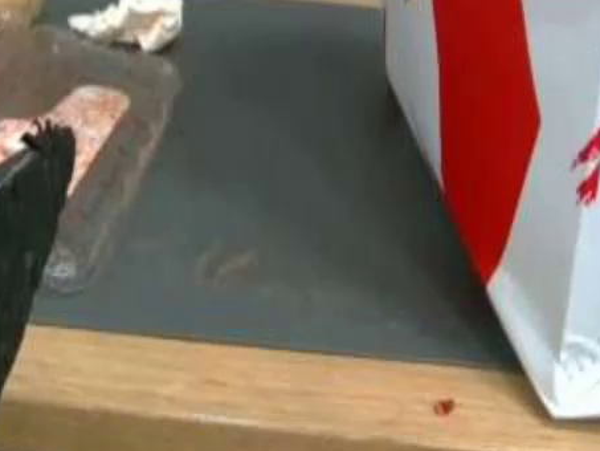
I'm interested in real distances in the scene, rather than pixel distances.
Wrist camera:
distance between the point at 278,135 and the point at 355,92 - 9 cm
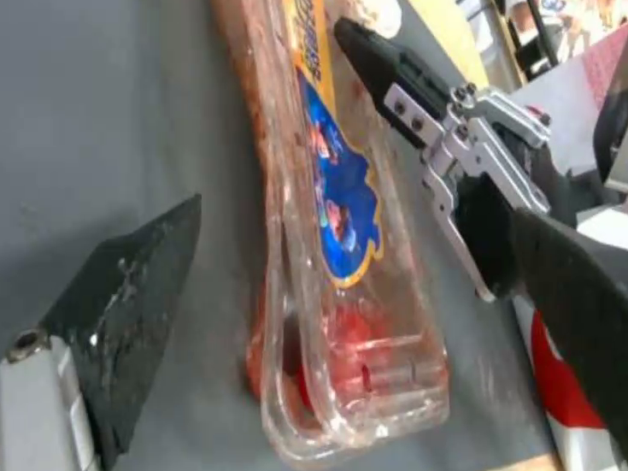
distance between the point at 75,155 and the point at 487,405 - 29 cm
